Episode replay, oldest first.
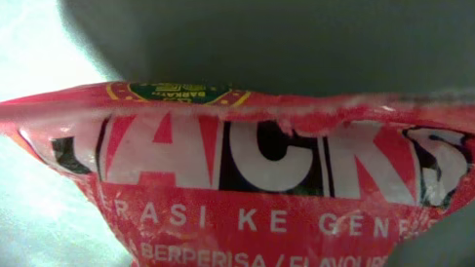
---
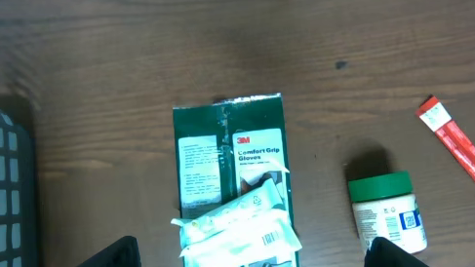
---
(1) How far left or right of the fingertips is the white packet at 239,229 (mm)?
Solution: 12 millimeters to the left.
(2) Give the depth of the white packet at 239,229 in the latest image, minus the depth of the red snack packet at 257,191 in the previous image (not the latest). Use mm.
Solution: 286 millimeters.
